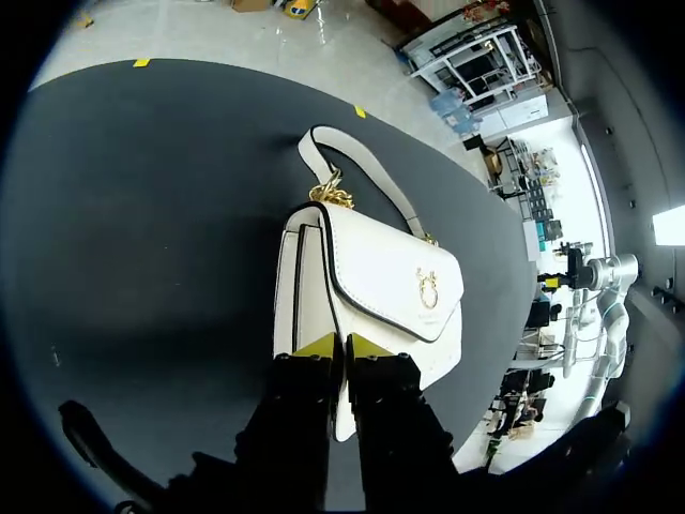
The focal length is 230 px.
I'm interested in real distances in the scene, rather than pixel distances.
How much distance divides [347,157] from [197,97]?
170 millimetres

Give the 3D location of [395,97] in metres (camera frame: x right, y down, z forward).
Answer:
(0.589, -1.741, 2.025)

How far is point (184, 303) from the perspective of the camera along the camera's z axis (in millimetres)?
122

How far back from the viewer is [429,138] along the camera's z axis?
2.317 meters

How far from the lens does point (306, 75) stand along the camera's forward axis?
1.286 m

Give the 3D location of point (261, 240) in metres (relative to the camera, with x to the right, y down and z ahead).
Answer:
(-0.061, -0.011, 0.164)

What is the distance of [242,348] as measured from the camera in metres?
0.141

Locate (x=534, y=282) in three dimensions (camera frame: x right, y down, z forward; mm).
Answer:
(1674, 235, 1436)

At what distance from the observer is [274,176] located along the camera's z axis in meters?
0.177

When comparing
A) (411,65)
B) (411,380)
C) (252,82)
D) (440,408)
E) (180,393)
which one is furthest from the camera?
(411,65)

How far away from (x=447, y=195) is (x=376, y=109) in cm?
181.4

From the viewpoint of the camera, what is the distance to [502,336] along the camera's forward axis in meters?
0.532

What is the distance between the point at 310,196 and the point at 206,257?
3.89 inches

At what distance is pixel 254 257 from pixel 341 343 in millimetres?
91

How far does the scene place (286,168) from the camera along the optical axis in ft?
0.605

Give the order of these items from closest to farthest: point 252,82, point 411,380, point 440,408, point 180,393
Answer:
point 411,380 → point 180,393 → point 252,82 → point 440,408

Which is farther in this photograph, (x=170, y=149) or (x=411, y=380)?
(x=170, y=149)

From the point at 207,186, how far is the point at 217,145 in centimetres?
3.9

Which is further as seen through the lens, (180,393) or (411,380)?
(180,393)

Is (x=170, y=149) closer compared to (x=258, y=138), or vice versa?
(x=170, y=149)

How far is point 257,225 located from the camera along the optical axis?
6.43 inches

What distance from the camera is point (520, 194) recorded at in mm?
3670

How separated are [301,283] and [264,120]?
156 mm
